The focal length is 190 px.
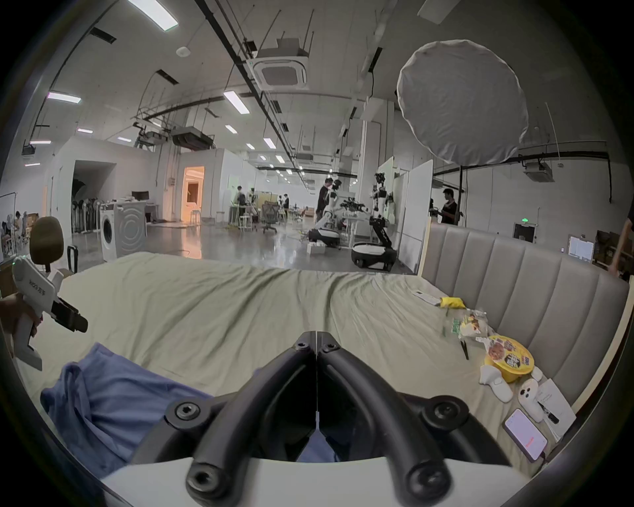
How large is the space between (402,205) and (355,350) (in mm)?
3599

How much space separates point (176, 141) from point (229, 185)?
285.5 cm

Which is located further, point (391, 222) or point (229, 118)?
point (229, 118)

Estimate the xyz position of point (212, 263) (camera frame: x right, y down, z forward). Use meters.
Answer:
(-0.583, 0.056, 0.938)

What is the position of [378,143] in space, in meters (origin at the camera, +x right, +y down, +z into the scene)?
(2.066, -3.723, 5.386)

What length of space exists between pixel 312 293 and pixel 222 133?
8.298 m

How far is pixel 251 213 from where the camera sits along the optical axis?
574.3 centimetres

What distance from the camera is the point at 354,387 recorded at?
0.201 ft

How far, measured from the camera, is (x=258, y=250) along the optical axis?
3.561 meters

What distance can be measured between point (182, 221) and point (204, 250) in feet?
13.852

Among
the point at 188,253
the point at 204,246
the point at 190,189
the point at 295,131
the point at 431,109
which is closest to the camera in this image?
the point at 431,109

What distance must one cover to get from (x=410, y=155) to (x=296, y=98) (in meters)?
4.947

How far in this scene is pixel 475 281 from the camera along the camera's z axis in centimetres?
60.8

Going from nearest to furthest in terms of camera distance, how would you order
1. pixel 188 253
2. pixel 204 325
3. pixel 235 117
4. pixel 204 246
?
1. pixel 204 325
2. pixel 188 253
3. pixel 204 246
4. pixel 235 117

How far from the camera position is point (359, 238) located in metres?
5.122

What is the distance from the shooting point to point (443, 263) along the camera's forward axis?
84.4cm

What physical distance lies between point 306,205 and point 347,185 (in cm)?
180.9

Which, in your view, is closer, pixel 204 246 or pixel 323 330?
pixel 323 330

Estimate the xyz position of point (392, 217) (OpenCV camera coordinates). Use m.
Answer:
(1.513, -0.733, 3.531)

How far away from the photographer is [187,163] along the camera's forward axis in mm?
5831

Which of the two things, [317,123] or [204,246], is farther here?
[317,123]

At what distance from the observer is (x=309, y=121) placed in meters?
6.296

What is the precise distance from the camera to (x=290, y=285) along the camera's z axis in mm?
798
